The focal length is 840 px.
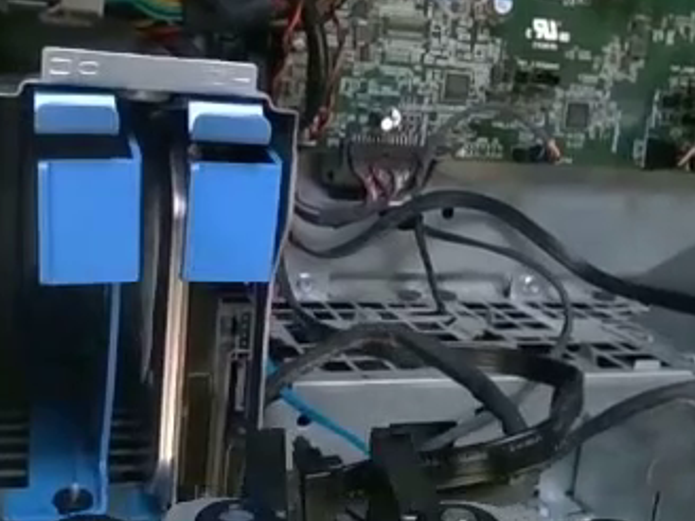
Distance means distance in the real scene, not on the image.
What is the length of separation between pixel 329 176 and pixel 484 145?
6.7 centimetres

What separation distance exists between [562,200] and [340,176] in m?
0.11

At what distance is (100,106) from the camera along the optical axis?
0.16 m

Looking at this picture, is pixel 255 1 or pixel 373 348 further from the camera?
pixel 373 348

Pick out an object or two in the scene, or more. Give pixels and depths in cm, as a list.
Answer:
- perforated drive cage (520,322): 34.7 cm

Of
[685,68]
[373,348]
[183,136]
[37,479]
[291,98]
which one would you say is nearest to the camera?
[183,136]

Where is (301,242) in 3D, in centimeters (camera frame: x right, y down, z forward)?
(-1.9, -0.8, 34.4)

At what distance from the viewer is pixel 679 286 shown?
33.9 cm

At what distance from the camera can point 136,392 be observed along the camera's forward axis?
0.22 meters

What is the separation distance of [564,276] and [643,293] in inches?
1.75

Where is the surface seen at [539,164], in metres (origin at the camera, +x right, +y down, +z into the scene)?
(0.084, -0.043, 0.380)

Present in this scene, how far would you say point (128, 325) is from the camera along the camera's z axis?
0.21 metres

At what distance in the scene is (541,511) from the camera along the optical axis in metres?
0.30

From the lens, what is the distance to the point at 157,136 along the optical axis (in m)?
0.18

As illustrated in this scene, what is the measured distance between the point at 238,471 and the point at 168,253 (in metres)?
0.06

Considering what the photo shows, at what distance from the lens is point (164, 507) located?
199 millimetres

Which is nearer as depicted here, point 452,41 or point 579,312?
point 452,41

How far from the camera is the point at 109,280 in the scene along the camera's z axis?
173 millimetres
